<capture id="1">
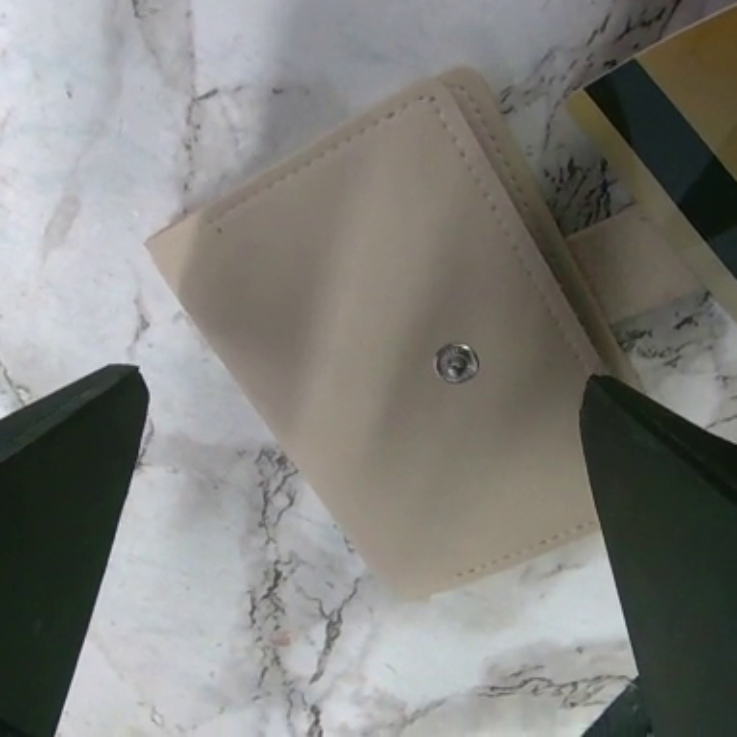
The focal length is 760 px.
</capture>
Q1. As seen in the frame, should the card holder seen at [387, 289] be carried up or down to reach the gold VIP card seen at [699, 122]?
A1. up

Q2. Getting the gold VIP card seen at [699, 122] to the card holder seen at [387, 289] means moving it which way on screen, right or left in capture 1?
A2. left

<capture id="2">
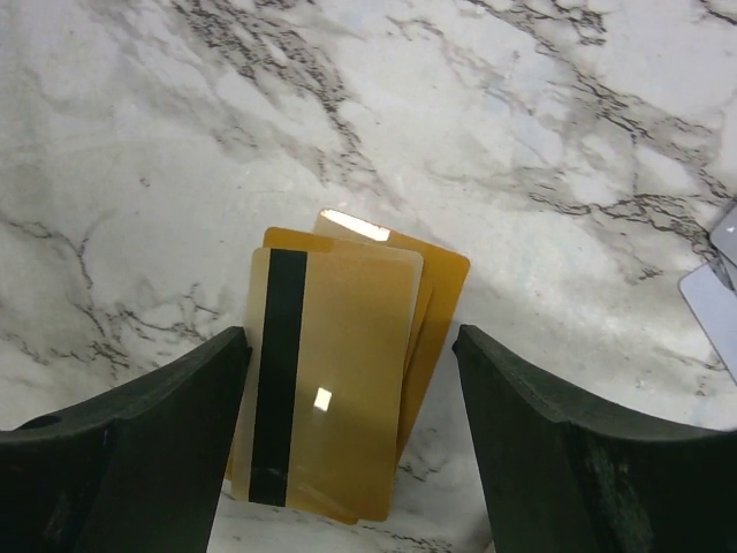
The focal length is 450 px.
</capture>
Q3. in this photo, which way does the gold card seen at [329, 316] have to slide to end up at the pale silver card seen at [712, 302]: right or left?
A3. right

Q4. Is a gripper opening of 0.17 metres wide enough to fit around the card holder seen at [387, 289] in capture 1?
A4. yes

